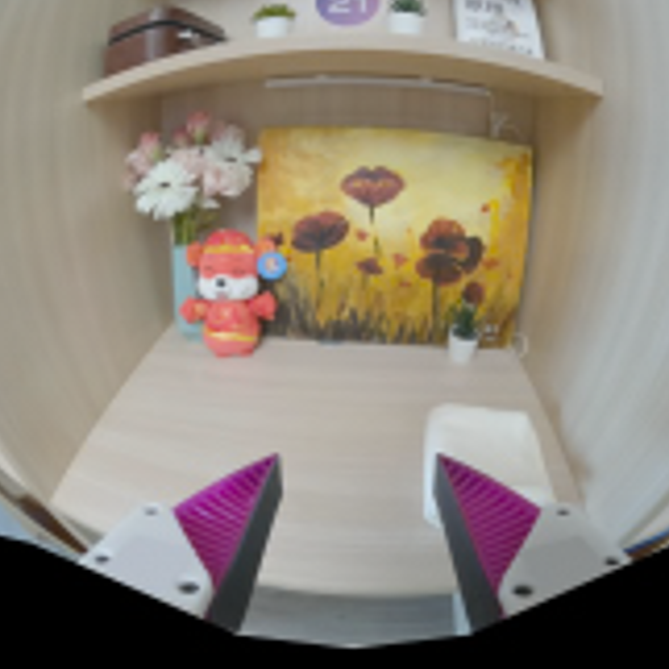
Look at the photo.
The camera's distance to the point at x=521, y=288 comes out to 24.3 inches.
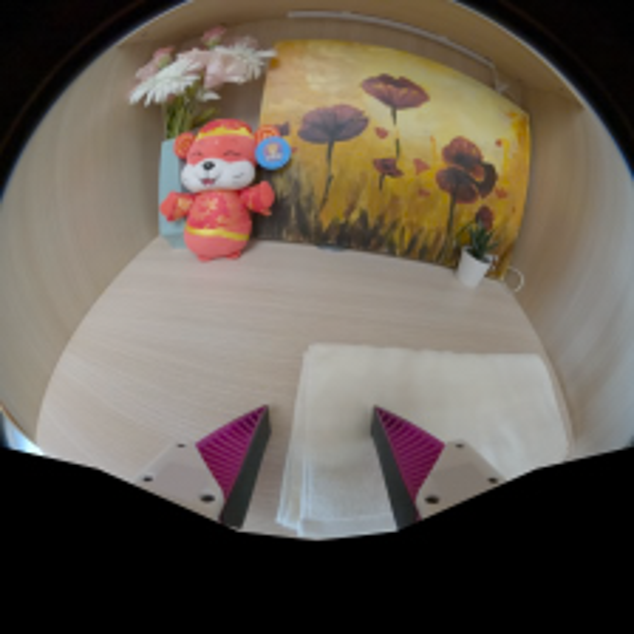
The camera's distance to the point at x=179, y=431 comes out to 6.7 inches.
